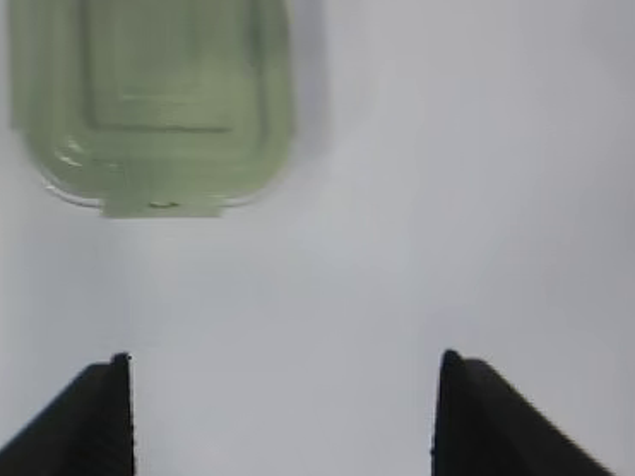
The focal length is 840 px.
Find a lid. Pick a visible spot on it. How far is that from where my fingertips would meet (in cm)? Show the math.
Where the fingertips would meet: pixel (283, 415), depth: about 12.1 cm
Lid: pixel (153, 55), depth: about 31.6 cm
Forward = object depth - fingertip depth = 31.6 - 12.1 = 19.5 cm
Right of the fingertips: about -5.1 cm
Down from the fingertips: about -9.4 cm
Distance = sqrt(forward^2 + right^2 + down^2) = sqrt(19.5^2 + (-5.1)^2 + (-9.4)^2) = 22.2 cm
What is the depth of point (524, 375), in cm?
39.3
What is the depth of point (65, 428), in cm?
9.6
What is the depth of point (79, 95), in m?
0.306
